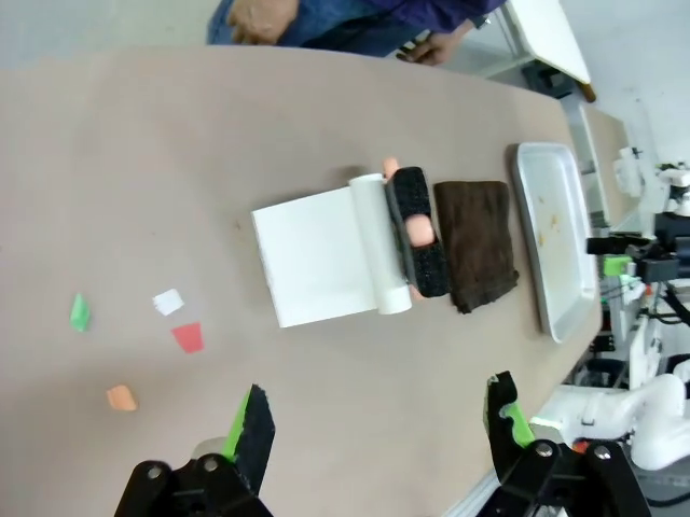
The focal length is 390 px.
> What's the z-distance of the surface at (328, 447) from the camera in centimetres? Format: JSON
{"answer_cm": 34.9}
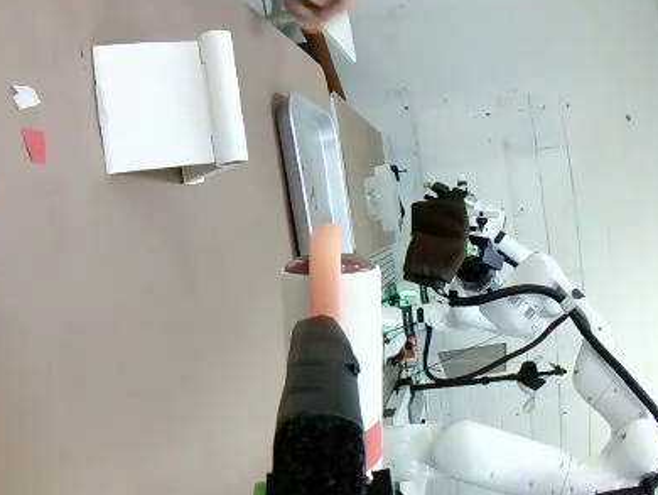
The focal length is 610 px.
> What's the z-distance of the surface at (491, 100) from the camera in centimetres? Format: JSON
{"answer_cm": 382.9}
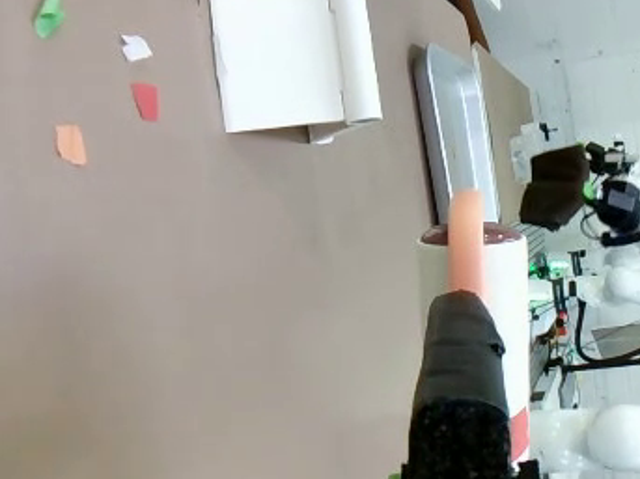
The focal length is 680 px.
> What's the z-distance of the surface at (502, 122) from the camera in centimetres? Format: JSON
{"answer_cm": 243.4}
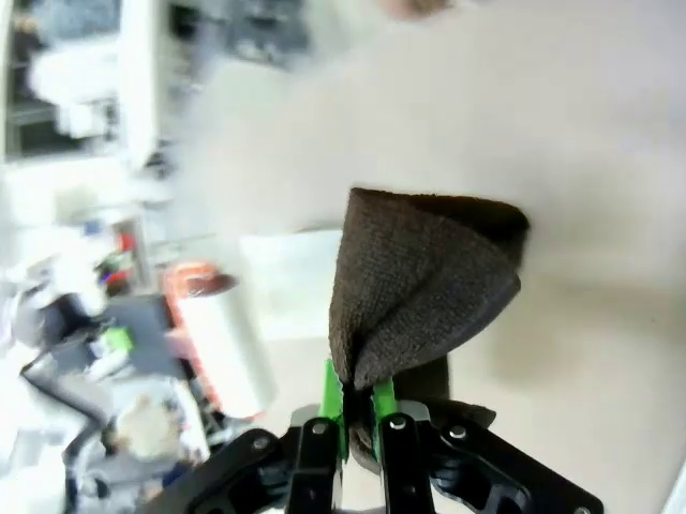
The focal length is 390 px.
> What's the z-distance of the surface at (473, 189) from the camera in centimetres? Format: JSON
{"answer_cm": 26.7}
